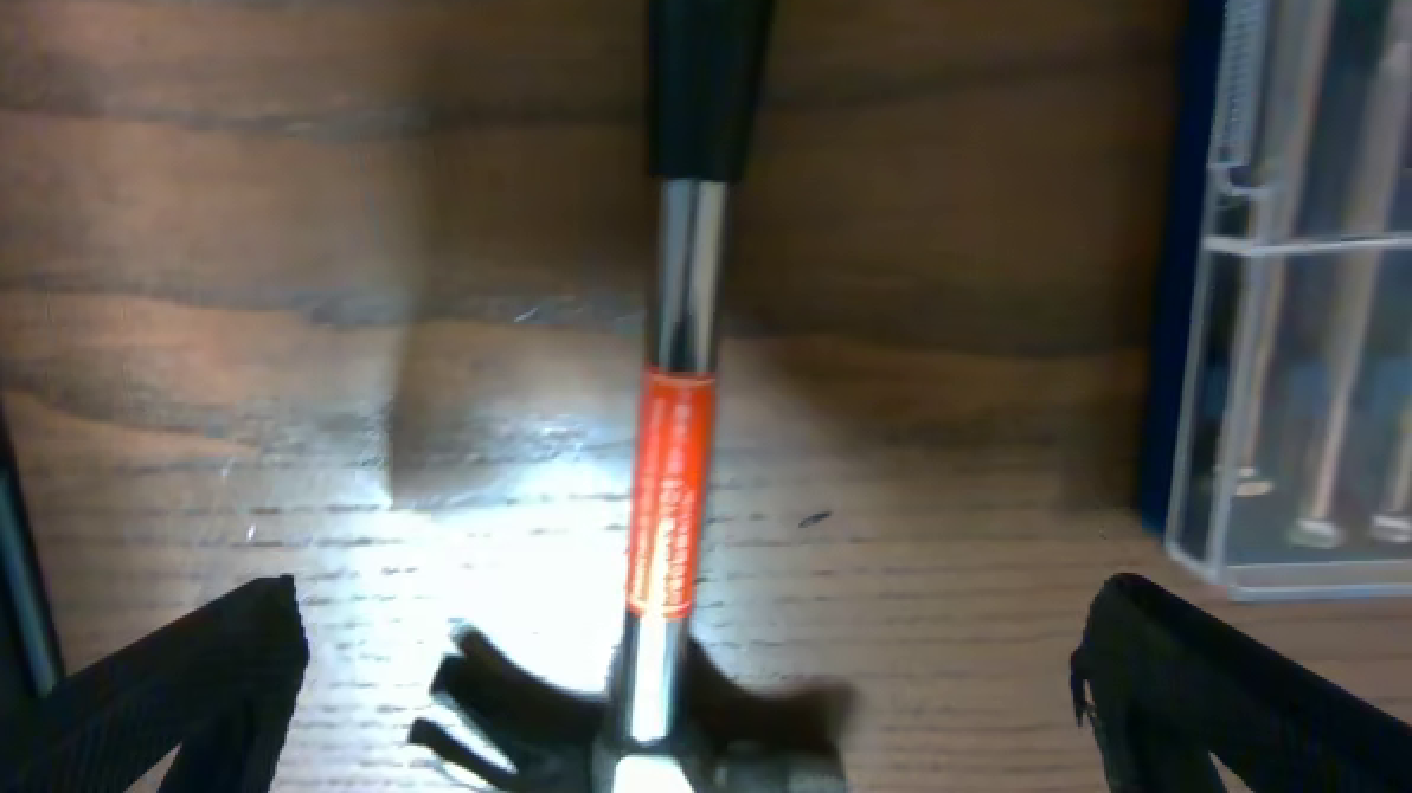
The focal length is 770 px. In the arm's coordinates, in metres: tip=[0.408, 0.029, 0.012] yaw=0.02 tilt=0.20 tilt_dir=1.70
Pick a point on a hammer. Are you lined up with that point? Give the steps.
Hammer: pixel (671, 486)
Spot straight below the gripper: (652, 595)
Gap right in the image: about 0.002 m
Gap up in the image: about 0.016 m
Image right, in the arm's axes = (cos(yaw), sin(yaw)) = (cos(0.02), sin(0.02)) = (1.000, 0.020)
Image up, in the arm's axes = (-sin(yaw), cos(yaw)) = (-0.020, 1.000)
Move = gap right * image right + gap up * image up = 0.002 * (1.000, 0.020) + 0.016 * (-0.020, 1.000) = (0.002, 0.016) m
Target = tip + move = (0.408, 0.029) + (0.002, 0.016) = (0.410, 0.045) m
Length of the move = sqrt(0.002^2 + 0.016^2) = 0.016 m
Lined up (within 0.02 m)? 0.016 < 0.02, so yes
